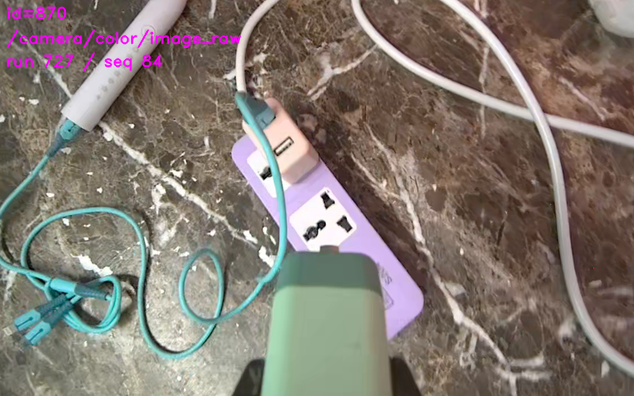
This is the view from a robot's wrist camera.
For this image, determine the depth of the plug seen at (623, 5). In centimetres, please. 26
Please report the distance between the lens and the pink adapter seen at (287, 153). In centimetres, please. 21
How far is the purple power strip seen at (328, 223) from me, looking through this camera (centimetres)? 25
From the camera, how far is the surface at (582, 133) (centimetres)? 27
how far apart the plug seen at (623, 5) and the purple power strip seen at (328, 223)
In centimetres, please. 26
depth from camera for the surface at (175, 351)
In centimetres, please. 28
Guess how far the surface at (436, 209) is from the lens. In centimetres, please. 28
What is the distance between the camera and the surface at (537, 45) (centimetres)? 28
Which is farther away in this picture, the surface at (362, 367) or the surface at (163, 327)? surface at (163, 327)
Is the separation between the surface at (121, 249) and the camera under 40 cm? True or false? true
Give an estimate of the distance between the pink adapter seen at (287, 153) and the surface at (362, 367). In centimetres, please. 15
